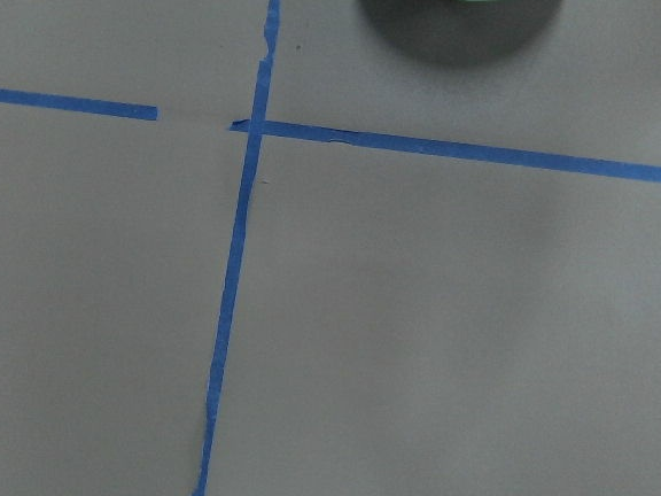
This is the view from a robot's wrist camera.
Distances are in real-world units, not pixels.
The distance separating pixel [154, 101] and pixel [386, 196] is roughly 176 millimeters.
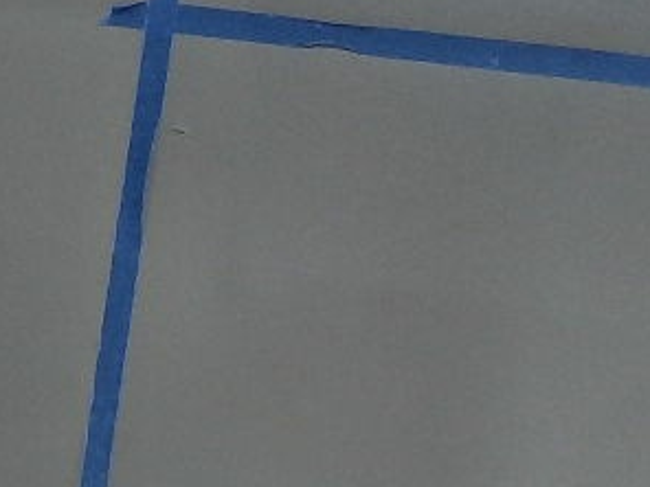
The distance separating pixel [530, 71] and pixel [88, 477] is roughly 200 millimeters.
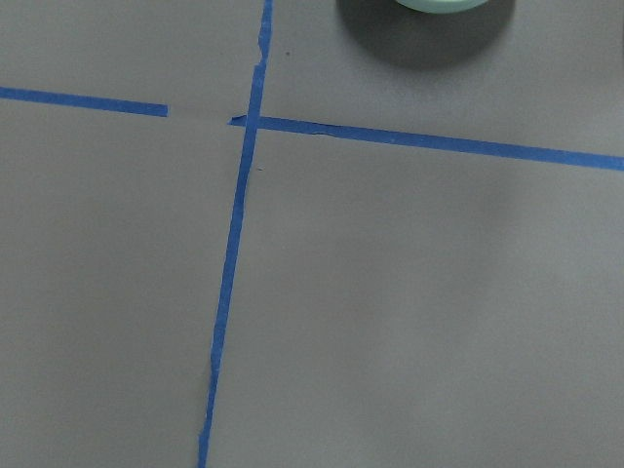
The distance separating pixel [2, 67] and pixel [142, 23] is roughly 131 millimeters.
